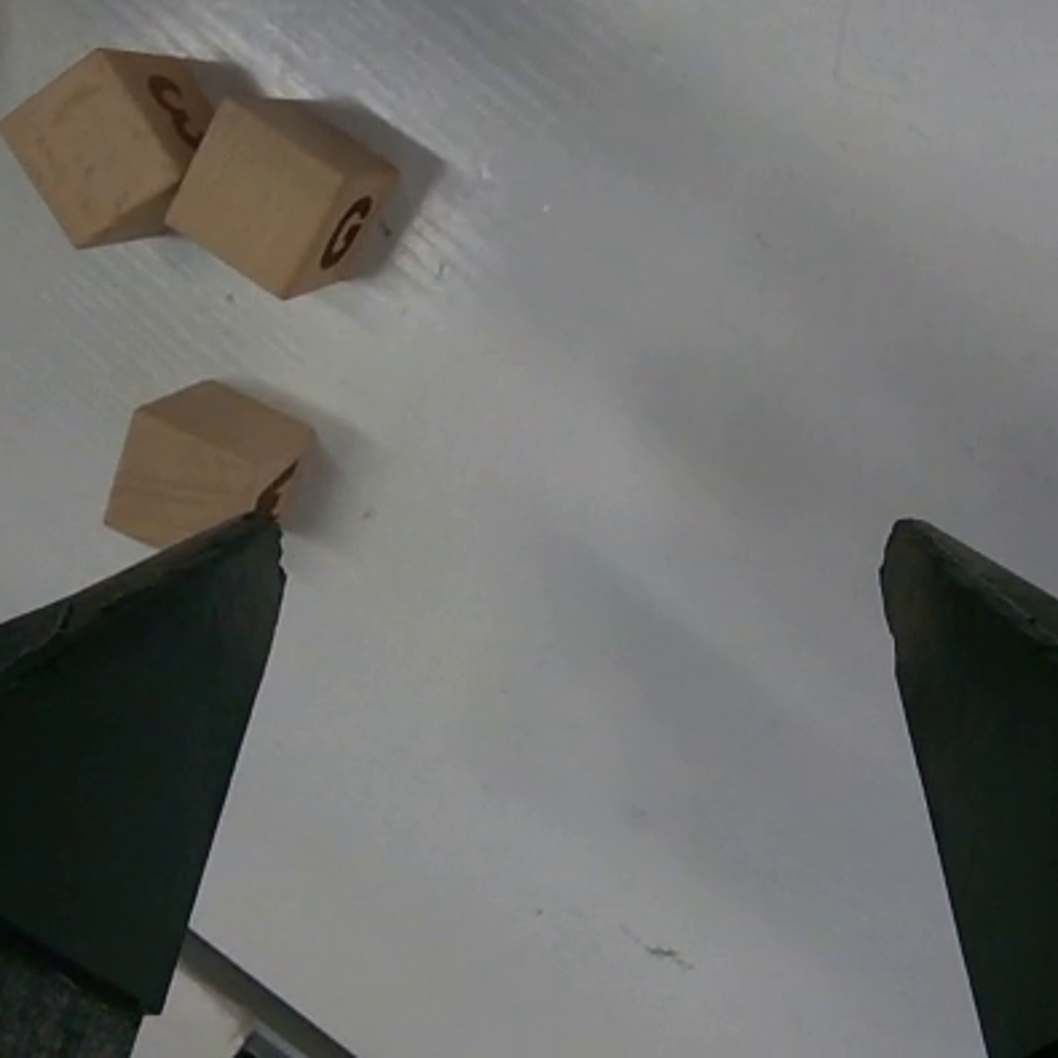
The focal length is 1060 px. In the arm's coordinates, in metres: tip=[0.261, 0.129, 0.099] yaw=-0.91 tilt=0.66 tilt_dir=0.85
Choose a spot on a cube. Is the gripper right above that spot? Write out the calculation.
Cube: pixel (210, 456)
Going straight down, the gripper lands at: (657, 400)
Gap right in the picture: about -0.091 m
Gap up in the picture: about -0.008 m
Picture right, in the arm's axes = (cos(yaw), sin(yaw)) = (cos(-0.91), sin(-0.91)) = (0.614, -0.790)
Picture up, in the arm's axes = (-sin(yaw), cos(yaw)) = (0.790, 0.614)
Move = gap right * picture right + gap up * picture up = -0.091 * (0.614, -0.790) + (-0.008) * (0.790, 0.614) = (-0.062, 0.067) m
Goal = tip + move = (0.261, 0.129) + (-0.062, 0.067) = (0.199, 0.196) m
Distance to move = sqrt((-0.062)^2 + 0.067^2) = 0.091 m
Lined up (within 0.02 m)? 0.091 >= 0.02, so no
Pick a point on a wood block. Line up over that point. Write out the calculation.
Wood block: pixel (108, 135)
Going straight down, the gripper lands at: (657, 400)
Gap right in the picture: about -0.106 m
Gap up in the picture: about 0.058 m
Picture right, in the arm's axes = (cos(yaw), sin(yaw)) = (cos(-0.91), sin(-0.91)) = (0.614, -0.790)
Picture up, in the arm's axes = (-sin(yaw), cos(yaw)) = (0.790, 0.614)
Move = gap right * picture right + gap up * picture up = -0.106 * (0.614, -0.790) + 0.058 * (0.790, 0.614) = (-0.019, 0.119) m
Goal = tip + move = (0.261, 0.129) + (-0.019, 0.119) = (0.242, 0.248) m
Distance to move = sqrt((-0.019)^2 + 0.119^2) = 0.121 m
Lined up to begin with (within 0.02 m)? 0.121 >= 0.02, so no
